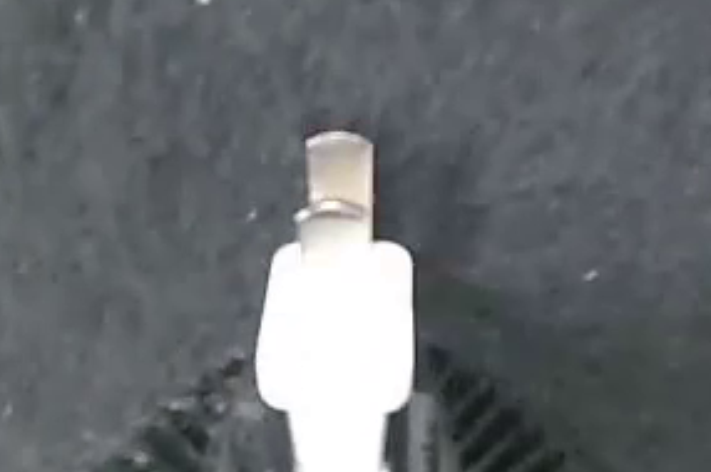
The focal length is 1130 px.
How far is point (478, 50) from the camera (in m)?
0.109
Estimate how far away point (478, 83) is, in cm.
11.1
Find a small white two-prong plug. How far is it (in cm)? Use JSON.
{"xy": [339, 331], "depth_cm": 11.0}
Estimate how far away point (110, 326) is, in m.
0.122
